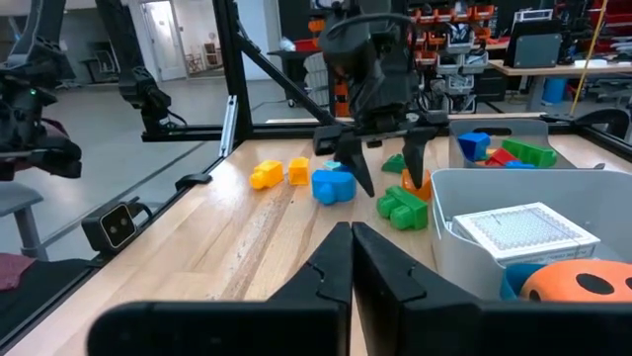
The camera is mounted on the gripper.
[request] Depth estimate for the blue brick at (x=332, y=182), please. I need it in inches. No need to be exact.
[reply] 18 inches
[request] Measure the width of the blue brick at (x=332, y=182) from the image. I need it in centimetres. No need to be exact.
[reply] 6 centimetres
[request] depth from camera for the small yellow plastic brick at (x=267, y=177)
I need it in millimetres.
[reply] 526 millimetres
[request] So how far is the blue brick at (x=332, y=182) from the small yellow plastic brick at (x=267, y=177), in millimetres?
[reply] 121 millimetres
